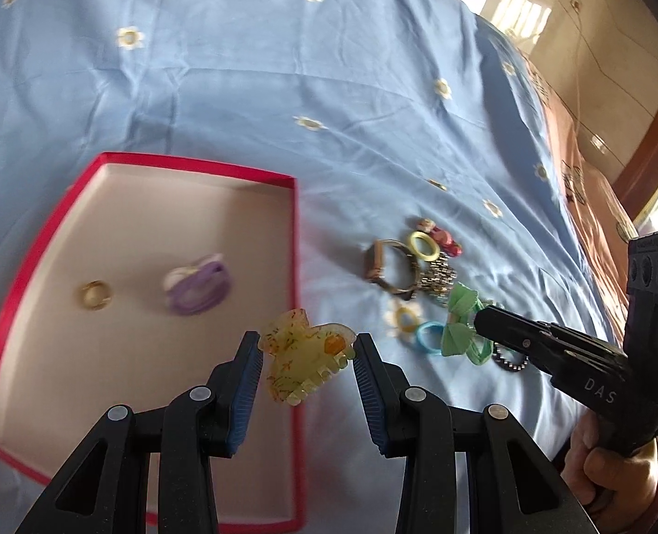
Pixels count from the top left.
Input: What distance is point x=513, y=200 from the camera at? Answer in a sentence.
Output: I'd estimate 535 mm.
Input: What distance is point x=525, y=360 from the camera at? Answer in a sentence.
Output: I'd estimate 247 mm.
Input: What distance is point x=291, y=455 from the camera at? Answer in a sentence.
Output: I'd estimate 144 mm.
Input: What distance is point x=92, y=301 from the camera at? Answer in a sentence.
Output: I'd estimate 154 mm.
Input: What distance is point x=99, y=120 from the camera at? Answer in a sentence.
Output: I'd estimate 267 mm.
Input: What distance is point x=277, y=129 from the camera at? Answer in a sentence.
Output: I'd estimate 349 mm.
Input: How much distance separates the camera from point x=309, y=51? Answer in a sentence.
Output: It's 392 mm away.
